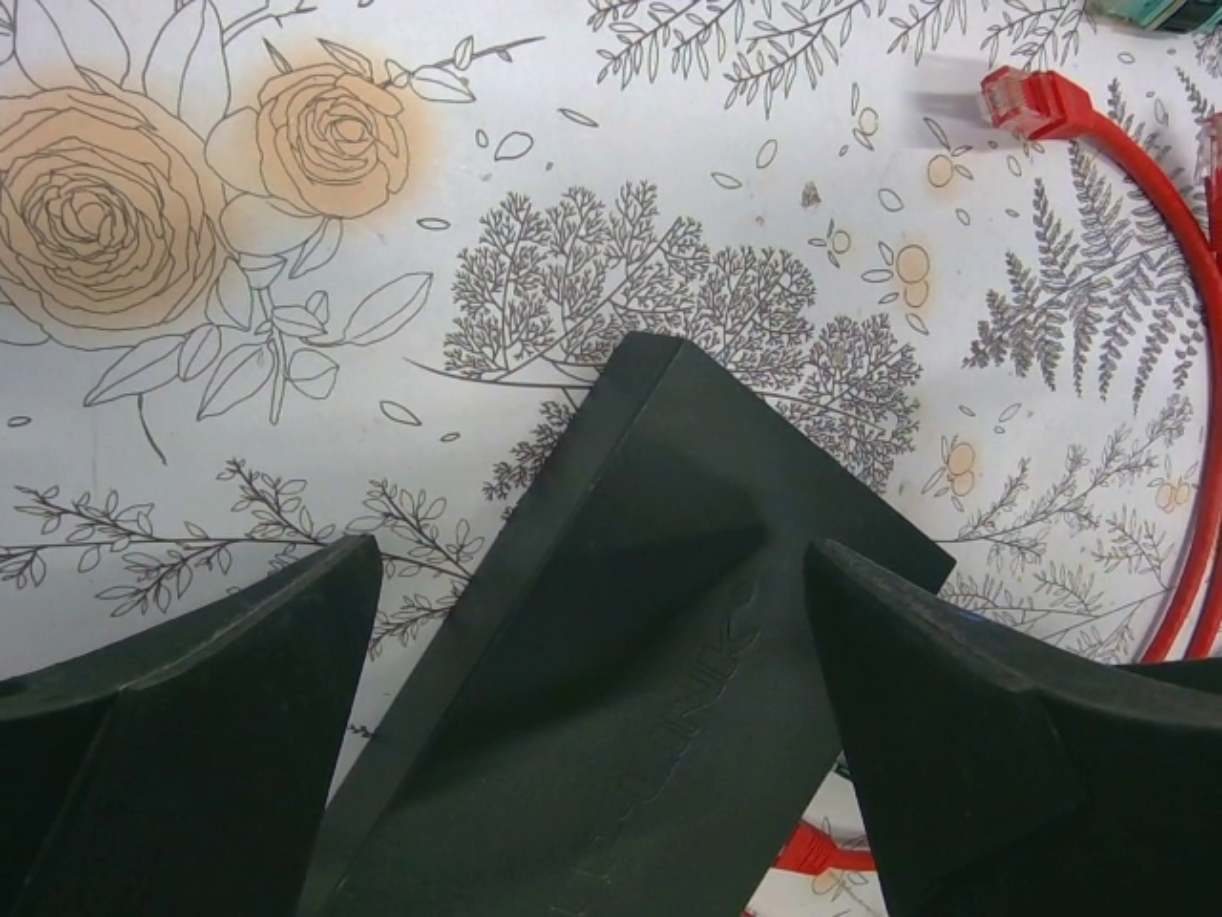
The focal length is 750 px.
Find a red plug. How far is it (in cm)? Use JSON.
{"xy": [1041, 106], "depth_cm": 17.1}
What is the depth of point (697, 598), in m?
0.156
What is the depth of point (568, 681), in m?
0.148
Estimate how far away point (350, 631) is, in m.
0.136
